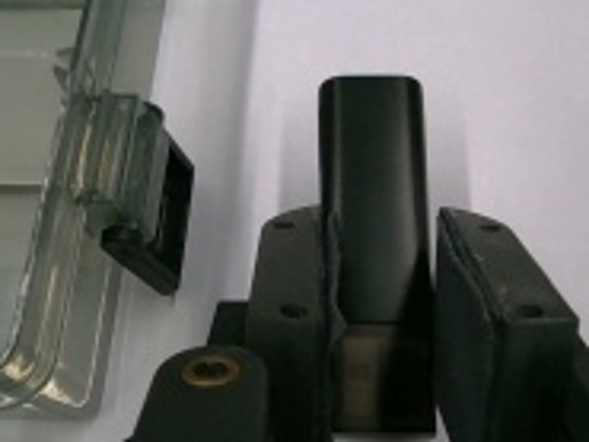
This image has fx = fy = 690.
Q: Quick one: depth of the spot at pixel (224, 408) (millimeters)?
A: 66 mm
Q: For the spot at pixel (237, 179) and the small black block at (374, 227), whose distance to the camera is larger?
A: The spot at pixel (237, 179)
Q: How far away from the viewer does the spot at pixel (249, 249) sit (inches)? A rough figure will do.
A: 5 in
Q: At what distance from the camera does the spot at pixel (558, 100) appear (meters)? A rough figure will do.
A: 0.15 m
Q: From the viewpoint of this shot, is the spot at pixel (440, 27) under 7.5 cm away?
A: No
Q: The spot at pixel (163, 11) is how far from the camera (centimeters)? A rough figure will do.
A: 17 cm
